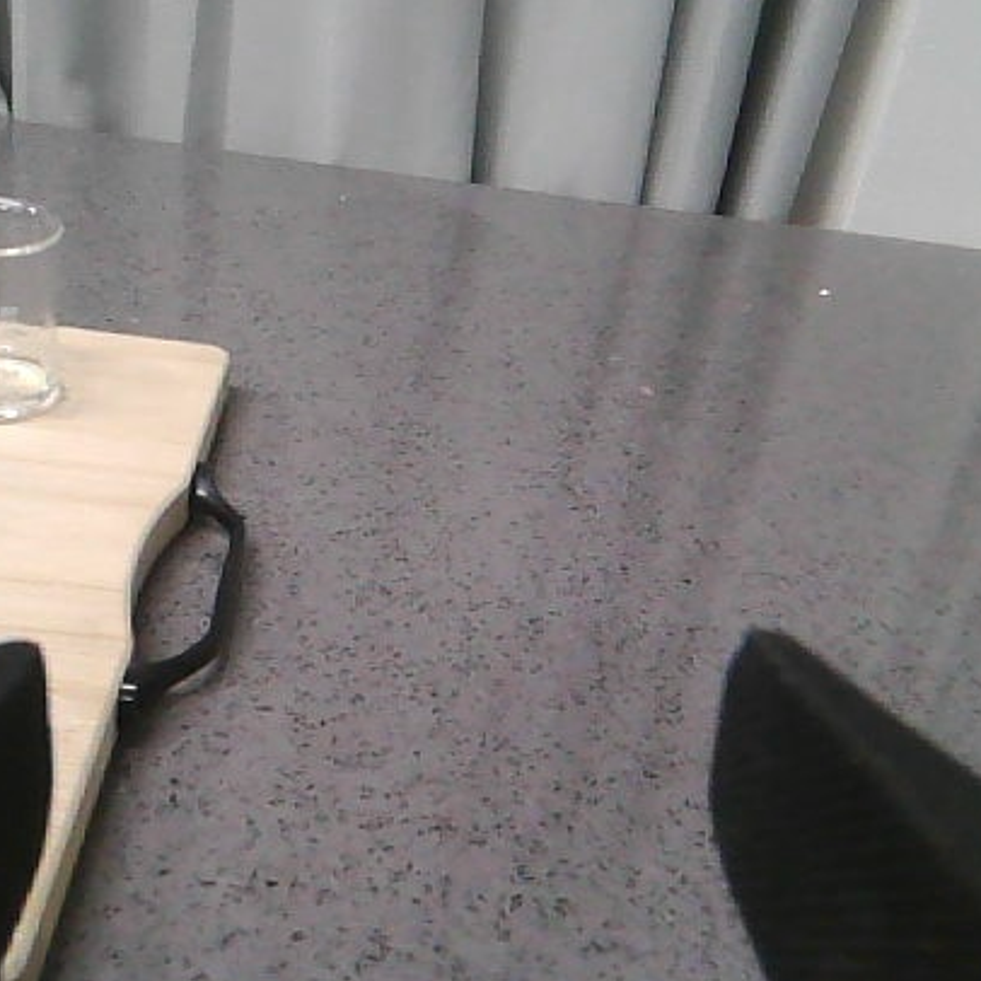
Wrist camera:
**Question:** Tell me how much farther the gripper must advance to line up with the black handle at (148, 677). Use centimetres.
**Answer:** Around 15.4 cm

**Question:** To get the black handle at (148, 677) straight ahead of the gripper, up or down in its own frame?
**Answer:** Down

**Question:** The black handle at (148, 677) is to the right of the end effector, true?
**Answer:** No

